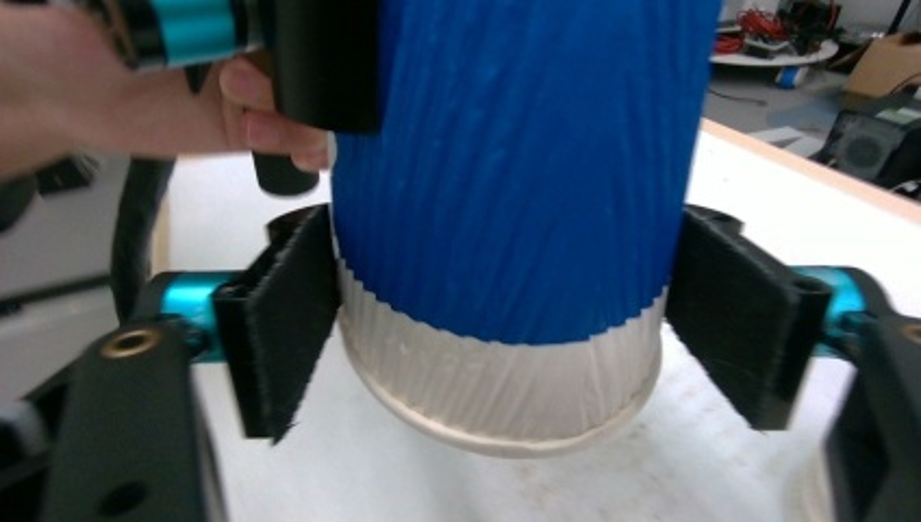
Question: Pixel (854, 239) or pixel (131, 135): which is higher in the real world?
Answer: Pixel (131, 135)

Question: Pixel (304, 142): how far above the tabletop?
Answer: Approximately 13.7cm

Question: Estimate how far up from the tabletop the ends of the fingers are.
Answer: Approximately 13.0cm

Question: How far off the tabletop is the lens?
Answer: Approximately 20.5cm

